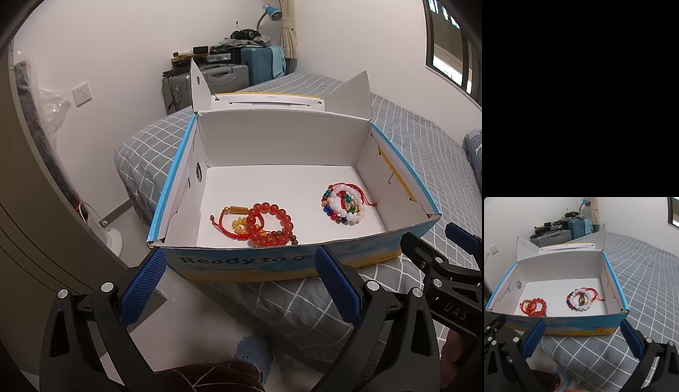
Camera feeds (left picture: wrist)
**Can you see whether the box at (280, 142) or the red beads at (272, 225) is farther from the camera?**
The box

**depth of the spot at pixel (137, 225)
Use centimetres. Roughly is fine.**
94 centimetres

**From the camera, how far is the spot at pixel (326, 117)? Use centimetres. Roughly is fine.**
28 centimetres

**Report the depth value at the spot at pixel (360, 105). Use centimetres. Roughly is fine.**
30 centimetres

